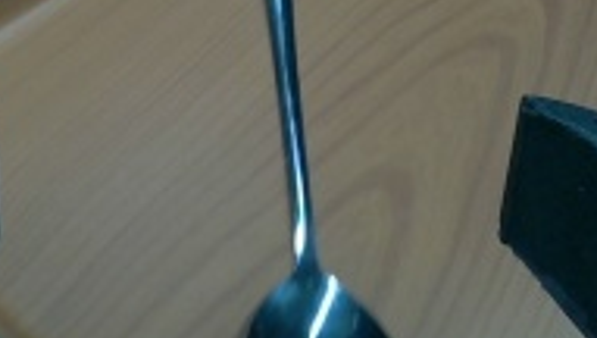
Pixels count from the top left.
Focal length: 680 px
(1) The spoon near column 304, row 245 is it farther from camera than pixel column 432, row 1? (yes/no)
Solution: no
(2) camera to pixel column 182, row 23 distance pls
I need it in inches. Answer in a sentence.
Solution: The camera is 9.7 inches from pixel column 182, row 23.
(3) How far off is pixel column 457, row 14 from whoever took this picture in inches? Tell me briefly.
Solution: 11.1 inches, roughly.
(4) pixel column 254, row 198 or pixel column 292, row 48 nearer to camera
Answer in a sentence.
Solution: The nearer one is pixel column 254, row 198.
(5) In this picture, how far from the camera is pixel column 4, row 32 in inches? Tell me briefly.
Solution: 8.9 inches, roughly.
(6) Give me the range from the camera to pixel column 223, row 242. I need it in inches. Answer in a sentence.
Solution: That's 7.6 inches.
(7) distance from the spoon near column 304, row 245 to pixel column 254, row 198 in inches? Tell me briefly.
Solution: ~0.8 inches
